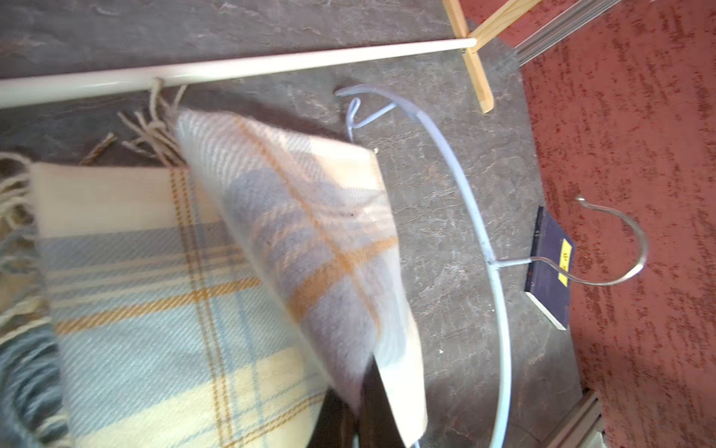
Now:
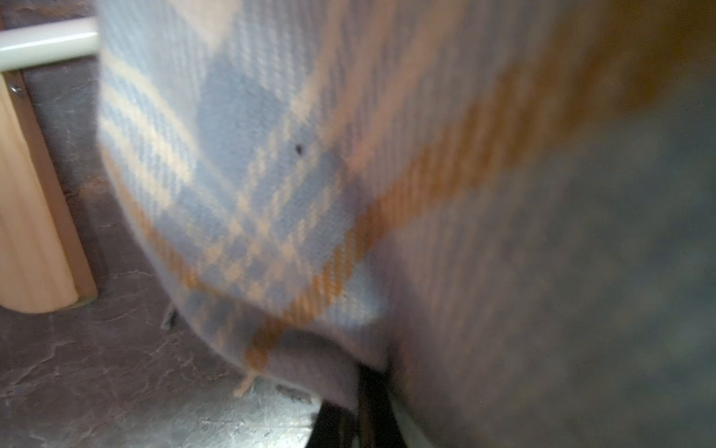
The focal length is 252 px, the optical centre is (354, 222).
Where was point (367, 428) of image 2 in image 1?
on the gripper
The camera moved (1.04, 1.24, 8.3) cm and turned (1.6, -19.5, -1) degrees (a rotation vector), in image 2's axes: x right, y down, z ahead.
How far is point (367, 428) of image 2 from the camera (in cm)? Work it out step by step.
Same point in image 1: it moves with the camera, so can't triangulate
Estimated depth ≈ 6.2 cm
